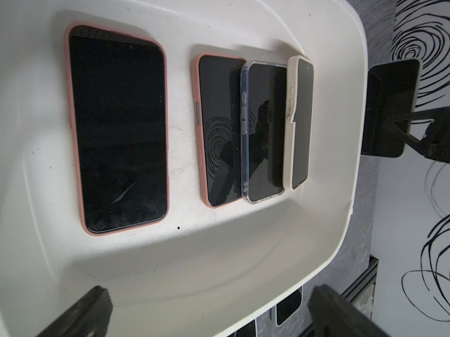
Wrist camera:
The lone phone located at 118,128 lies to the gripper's left.
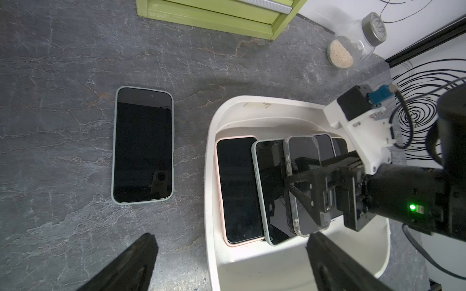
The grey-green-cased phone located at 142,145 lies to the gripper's left.
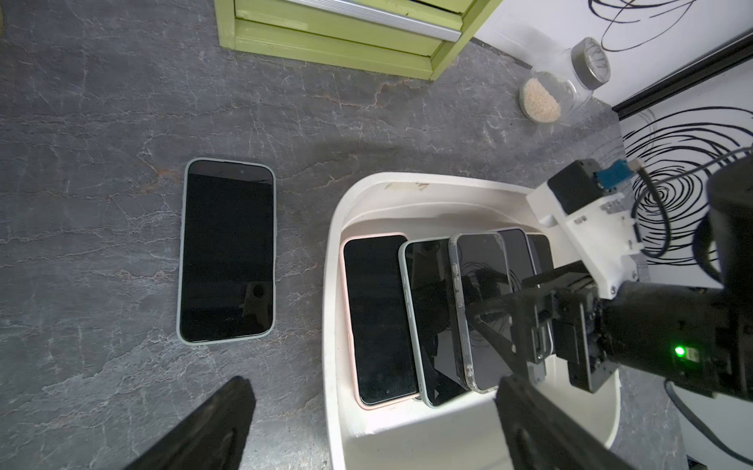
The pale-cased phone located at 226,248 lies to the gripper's left.
